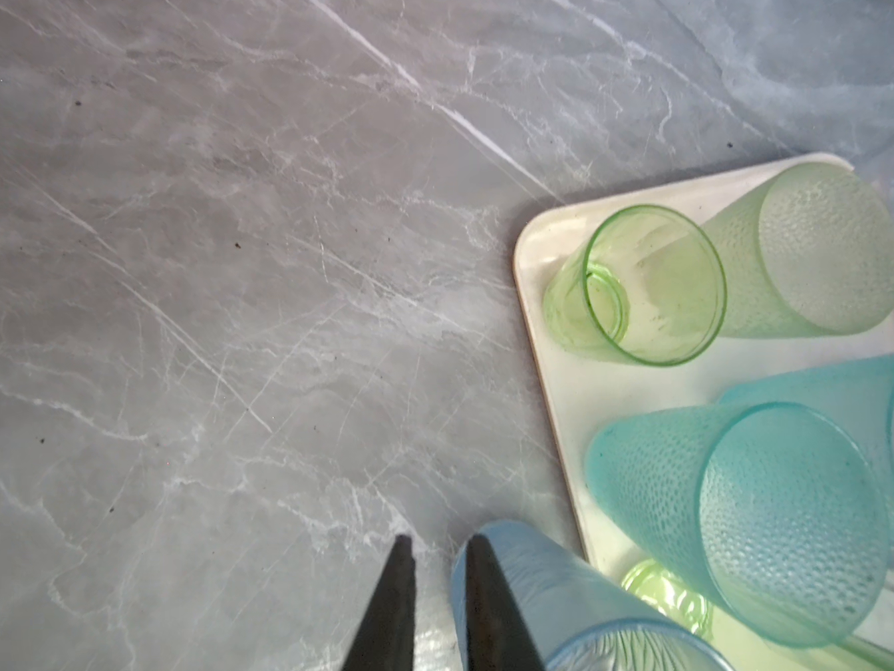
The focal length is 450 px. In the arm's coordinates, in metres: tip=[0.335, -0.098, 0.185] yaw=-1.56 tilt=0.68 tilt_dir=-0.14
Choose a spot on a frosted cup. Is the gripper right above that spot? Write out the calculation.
Frosted cup: at (686, 474)
Spot straight below the gripper: (402, 465)
Gap right in the picture ≈ 0.100 m
Gap up in the picture ≈ 0.008 m, ignoring height (the point only appears below the landing spot because of the viewpoint)
Picture right, in the arm's axes = (cos(yaw), sin(yaw)) = (cos(-1.56), sin(-1.56)) = (0.011, -1.000)
Picture up, in the arm's axes = (-sin(yaw), cos(yaw)) = (1.000, 0.011)
Move = gap right * picture right + gap up * picture up = 0.100 * (0.011, -1.000) + 0.008 * (1.000, 0.011) = (0.009, -0.100) m
New position = tip + move = (0.335, -0.098) + (0.009, -0.100) = (0.344, -0.198) m
Distance to move = sqrt(0.009^2 + (-0.100)^2) = 0.100 m
Lined up (within 0.02 m)? 0.100 >= 0.02, so no
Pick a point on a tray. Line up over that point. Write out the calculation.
Tray: at (593, 393)
Spot straight below the gripper: (402, 465)
Gap right in the picture ≈ 0.118 m
Gap up in the picture ≈ 0.039 m
Picture right, in the arm's axes = (cos(yaw), sin(yaw)) = (cos(-1.56), sin(-1.56)) = (0.011, -1.000)
Picture up, in the arm's axes = (-sin(yaw), cos(yaw)) = (1.000, 0.011)
Move = gap right * picture right + gap up * picture up = 0.118 * (0.011, -1.000) + 0.039 * (1.000, 0.011) = (0.040, -0.118) m
New position = tip + move = (0.335, -0.098) + (0.040, -0.118) = (0.375, -0.216) m
Distance to move = sqrt(0.040^2 + (-0.118)^2) = 0.125 m
Lined up before moving (within 0.02 m)? 0.125 >= 0.02, so no
